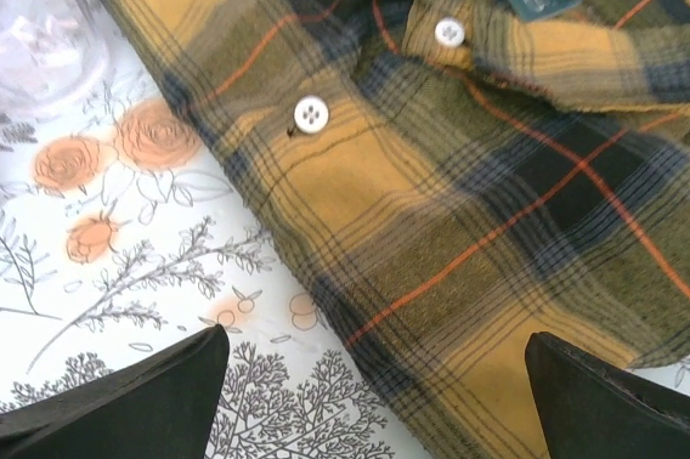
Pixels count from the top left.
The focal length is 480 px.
Question: If the image centre were the origin and the x-axis pointed right, would the plaid shirt at (537,234)'s x value be negative or positive?
Answer: positive

Question: If the robot shifts sideways to the camera's left, does it go toward or away from the plaid shirt at (537,234)?
Answer: away from

Question: Suppose the picture is shown in a mirror. Does the translucent tumbler at (45,40) then appear on the left?
Answer: no

